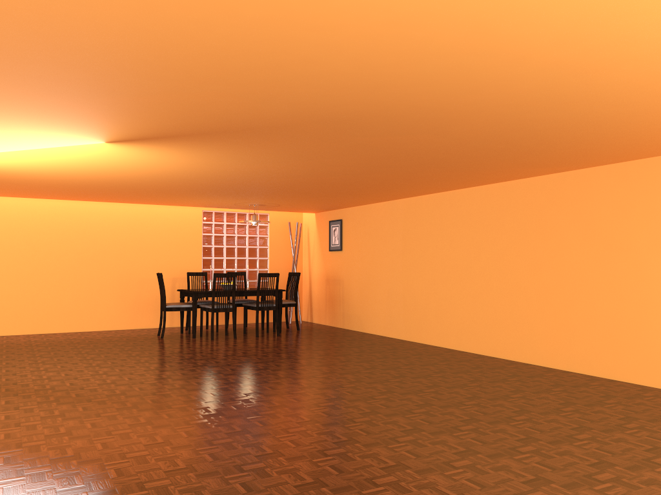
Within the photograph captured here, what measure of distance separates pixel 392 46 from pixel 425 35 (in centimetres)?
15

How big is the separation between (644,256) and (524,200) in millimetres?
1266

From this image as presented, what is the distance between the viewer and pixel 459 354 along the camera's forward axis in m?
5.81

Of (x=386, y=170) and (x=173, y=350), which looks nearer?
(x=386, y=170)

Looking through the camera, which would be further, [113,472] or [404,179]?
[404,179]

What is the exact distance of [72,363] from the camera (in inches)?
204

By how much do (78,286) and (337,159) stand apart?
487cm

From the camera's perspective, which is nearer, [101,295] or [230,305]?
[230,305]

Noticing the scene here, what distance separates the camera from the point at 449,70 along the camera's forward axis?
94.1 inches

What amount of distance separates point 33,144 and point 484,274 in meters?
4.14

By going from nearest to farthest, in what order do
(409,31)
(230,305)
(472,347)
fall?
(409,31) → (472,347) → (230,305)

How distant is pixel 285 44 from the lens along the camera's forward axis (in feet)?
6.92

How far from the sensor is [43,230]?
7464 mm

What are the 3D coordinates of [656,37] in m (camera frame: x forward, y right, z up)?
(2.03, 1.16, 0.75)

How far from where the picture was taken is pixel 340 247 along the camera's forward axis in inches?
323

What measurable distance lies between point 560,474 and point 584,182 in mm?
2997

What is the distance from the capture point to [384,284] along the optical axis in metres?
7.28

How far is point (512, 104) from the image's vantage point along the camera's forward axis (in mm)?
2893

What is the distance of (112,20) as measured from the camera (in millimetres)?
1912

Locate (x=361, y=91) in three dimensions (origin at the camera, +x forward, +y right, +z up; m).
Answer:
(2.69, 0.15, 0.73)

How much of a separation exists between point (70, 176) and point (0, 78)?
297 cm

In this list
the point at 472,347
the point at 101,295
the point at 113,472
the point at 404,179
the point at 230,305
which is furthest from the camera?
the point at 101,295

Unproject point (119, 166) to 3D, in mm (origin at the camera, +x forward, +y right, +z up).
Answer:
(4747, -1753, 672)
